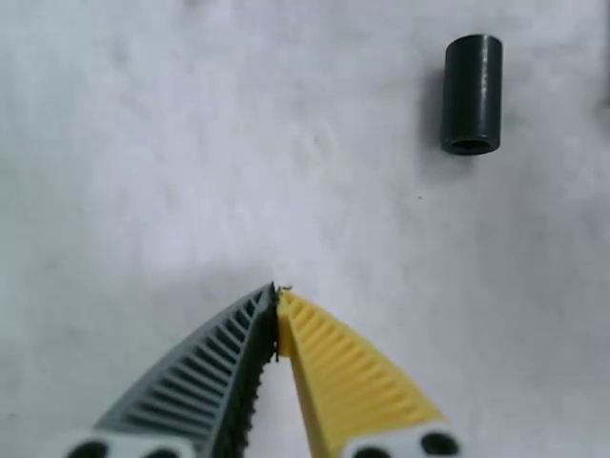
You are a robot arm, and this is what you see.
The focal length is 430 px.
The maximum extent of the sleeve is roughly 0.04 m.
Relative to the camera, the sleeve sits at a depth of 0.13 m.
